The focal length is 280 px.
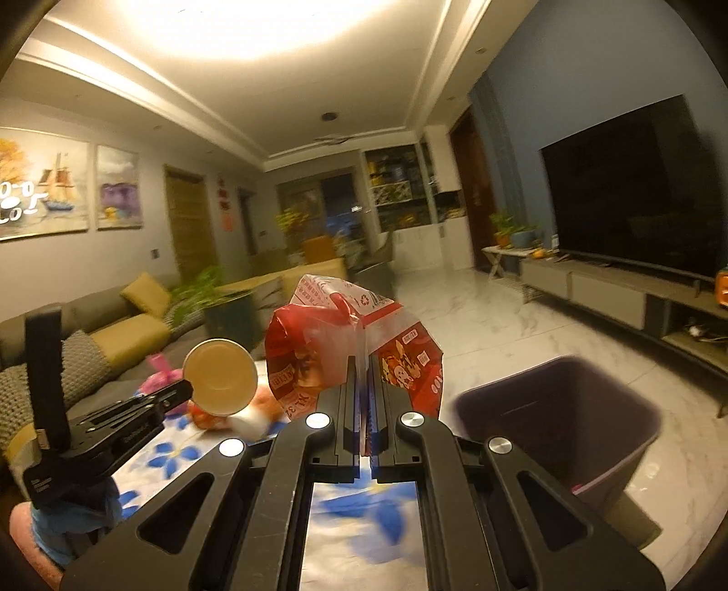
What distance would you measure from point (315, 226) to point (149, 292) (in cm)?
366.5

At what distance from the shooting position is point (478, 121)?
2699 mm

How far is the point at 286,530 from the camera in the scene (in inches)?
1.69

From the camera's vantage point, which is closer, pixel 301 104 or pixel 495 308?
pixel 495 308

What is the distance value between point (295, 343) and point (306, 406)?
0.034m

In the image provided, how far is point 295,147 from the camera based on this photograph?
427.0 centimetres

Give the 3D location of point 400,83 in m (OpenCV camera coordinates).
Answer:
(0.445, -2.664, 2.710)

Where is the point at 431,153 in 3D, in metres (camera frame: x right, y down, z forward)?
(1.070, -2.336, 3.987)

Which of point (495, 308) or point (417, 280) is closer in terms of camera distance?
point (495, 308)

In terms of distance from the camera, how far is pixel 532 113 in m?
1.678

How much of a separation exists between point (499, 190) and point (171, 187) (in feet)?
12.241

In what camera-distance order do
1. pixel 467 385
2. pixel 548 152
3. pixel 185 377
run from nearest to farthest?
pixel 185 377 → pixel 467 385 → pixel 548 152

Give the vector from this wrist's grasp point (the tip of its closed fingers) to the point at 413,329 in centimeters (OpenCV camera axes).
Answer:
(2.4, -2.1, 1.5)

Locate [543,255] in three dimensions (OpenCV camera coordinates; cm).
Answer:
(143.3, -35.4, 189.9)

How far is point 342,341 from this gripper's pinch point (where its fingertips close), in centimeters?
2.1

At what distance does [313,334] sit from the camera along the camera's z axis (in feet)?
0.429

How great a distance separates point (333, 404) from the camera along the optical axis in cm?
9.3

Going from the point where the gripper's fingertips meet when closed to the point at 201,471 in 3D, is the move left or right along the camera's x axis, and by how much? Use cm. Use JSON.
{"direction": "left", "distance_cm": 4.5}

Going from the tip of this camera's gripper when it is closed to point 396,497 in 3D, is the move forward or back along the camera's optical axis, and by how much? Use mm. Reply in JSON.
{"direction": "forward", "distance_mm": 77}

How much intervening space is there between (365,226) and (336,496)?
4.963 m

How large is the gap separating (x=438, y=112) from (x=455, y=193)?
138.9 centimetres

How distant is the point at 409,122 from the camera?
4.012 metres

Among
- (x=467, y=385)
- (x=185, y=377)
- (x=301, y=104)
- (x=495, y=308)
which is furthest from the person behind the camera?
(x=301, y=104)

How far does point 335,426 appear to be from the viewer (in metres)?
0.081

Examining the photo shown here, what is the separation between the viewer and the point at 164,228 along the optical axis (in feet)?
7.576

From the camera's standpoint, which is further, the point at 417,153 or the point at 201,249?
the point at 417,153

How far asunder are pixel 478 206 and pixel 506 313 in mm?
2232
